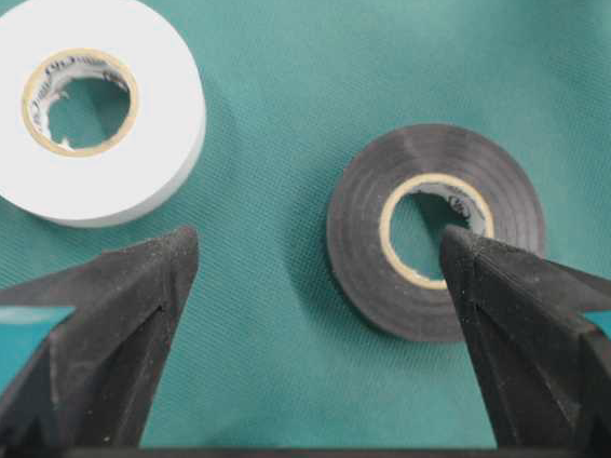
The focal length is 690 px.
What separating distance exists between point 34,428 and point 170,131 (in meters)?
0.138

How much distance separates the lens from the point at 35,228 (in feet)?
0.741

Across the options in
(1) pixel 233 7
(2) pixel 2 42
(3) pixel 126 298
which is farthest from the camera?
(1) pixel 233 7

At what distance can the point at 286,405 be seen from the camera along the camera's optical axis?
0.223m

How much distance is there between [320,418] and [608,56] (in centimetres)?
16.6

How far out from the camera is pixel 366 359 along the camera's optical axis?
8.96 inches

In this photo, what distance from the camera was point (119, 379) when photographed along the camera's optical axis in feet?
0.437

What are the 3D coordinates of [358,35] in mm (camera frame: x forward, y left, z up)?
(246, -19, 70)

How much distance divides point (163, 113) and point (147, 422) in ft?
0.322

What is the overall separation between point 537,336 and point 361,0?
0.560 feet

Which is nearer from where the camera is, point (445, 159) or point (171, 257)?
point (171, 257)

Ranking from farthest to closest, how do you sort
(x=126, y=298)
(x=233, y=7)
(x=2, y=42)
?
(x=233, y=7) > (x=2, y=42) > (x=126, y=298)

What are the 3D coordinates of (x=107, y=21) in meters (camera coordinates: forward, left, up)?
(0.219, 0.064, 0.067)

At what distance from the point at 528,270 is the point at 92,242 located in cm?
15.0

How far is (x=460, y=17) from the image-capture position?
0.821 feet

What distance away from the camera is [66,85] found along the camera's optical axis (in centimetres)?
23.4

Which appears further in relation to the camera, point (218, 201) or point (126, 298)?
point (218, 201)

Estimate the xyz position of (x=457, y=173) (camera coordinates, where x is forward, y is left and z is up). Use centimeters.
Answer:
(22.1, -4.9, 1.8)

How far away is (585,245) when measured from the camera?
23.9 centimetres

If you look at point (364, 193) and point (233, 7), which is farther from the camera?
point (233, 7)

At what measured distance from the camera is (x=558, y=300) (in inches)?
4.32

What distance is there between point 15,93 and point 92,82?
29 mm

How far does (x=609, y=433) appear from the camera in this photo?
0.090m
